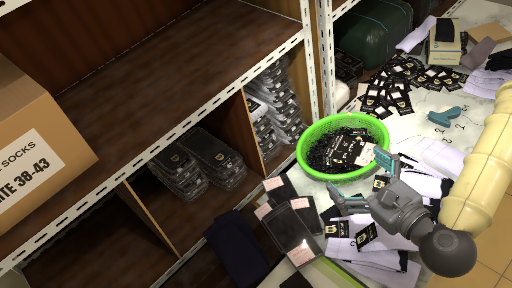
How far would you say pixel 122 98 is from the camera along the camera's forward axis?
1003 mm

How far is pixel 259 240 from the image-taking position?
1150 millimetres

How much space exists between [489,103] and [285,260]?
0.872m

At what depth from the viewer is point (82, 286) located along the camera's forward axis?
115.6cm

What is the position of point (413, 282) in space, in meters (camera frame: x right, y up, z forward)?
(0.391, -0.344, 0.980)

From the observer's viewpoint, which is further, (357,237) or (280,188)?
(280,188)

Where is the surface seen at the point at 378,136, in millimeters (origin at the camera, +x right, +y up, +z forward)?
(383, 23, 1234)

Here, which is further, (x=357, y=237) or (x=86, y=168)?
(x=357, y=237)

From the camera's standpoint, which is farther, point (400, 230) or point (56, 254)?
point (56, 254)

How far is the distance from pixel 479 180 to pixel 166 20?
0.957m

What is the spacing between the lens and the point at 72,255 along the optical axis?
123.3 centimetres

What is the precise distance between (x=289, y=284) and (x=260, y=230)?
0.622 ft

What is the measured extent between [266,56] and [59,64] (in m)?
0.546

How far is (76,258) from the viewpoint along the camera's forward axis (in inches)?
48.16

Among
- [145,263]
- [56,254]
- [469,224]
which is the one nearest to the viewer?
[469,224]

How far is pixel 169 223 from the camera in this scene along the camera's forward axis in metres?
1.246

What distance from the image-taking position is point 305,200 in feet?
3.882

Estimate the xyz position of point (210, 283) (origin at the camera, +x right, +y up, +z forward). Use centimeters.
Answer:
(-12.6, -38.6, 109.1)

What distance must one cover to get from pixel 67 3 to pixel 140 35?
0.225 m

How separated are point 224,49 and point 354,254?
2.118ft

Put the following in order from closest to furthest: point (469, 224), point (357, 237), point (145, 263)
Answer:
point (469, 224), point (357, 237), point (145, 263)

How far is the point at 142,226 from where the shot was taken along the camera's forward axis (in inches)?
49.50

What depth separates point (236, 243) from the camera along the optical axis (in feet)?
3.679
